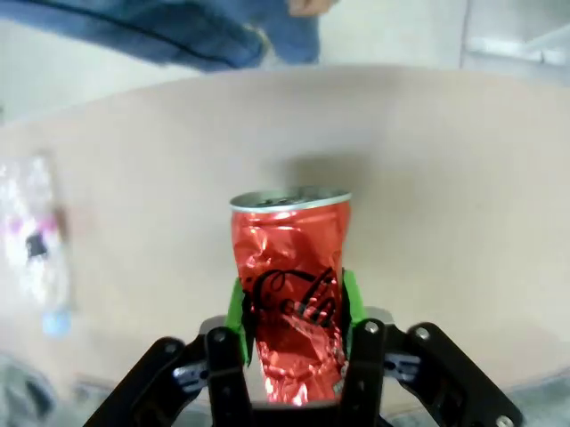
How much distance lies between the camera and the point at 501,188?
0.20 metres

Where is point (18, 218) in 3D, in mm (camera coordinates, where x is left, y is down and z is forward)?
(231, -2, 214)

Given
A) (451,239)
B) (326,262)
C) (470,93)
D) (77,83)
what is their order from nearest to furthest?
(326,262) < (470,93) < (451,239) < (77,83)

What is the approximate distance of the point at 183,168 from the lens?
0.739 ft

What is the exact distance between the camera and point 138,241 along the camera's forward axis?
0.25 m

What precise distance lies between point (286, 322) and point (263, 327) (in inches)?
0.40

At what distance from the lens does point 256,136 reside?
0.21 metres

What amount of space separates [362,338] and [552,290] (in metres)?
0.23

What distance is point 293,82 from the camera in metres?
0.20

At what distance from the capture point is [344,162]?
20.9cm

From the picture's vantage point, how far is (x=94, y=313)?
10.85 inches

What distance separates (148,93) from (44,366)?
384mm

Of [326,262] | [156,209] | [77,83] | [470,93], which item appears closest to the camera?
[326,262]

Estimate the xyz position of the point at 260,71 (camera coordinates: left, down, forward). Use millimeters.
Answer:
(16, -99, 201)

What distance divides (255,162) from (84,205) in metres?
0.16

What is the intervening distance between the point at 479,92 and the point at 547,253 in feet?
0.46

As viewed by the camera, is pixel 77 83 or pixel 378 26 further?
pixel 77 83

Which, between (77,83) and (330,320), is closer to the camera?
(330,320)

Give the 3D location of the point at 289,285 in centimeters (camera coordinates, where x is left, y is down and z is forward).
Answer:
(-0.2, 2.6, 13.0)

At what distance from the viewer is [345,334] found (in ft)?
0.43

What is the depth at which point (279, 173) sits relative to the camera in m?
0.22

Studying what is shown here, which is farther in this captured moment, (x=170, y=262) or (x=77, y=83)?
(x=77, y=83)

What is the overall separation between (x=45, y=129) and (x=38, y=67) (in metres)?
1.38
